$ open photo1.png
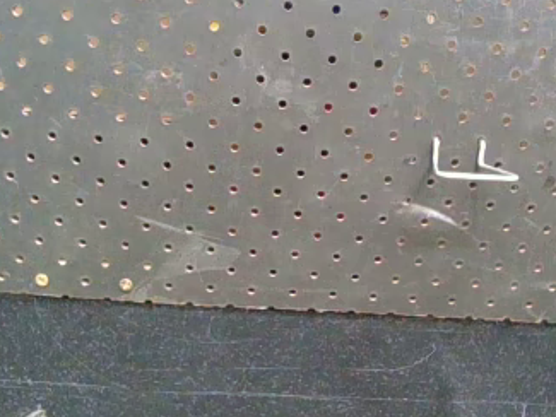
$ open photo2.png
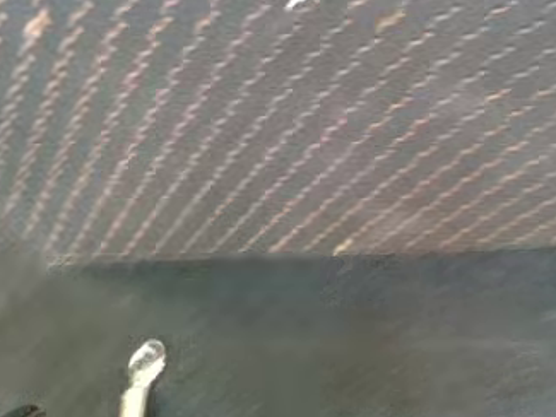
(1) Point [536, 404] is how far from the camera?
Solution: 34.0 centimetres
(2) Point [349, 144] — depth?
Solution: 33.8 centimetres
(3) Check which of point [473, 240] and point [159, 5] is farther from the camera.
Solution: point [473, 240]
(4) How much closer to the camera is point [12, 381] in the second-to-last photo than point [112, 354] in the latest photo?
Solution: 14.1 centimetres
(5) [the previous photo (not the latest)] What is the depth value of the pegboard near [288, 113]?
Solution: 31.8 centimetres
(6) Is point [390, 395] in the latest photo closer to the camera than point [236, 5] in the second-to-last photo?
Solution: no
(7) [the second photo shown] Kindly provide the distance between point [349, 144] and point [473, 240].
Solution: 12.8 centimetres
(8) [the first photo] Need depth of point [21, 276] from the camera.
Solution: 35.3 centimetres
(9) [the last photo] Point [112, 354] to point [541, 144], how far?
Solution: 34.3 centimetres
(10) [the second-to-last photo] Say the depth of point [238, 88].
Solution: 31.4 centimetres
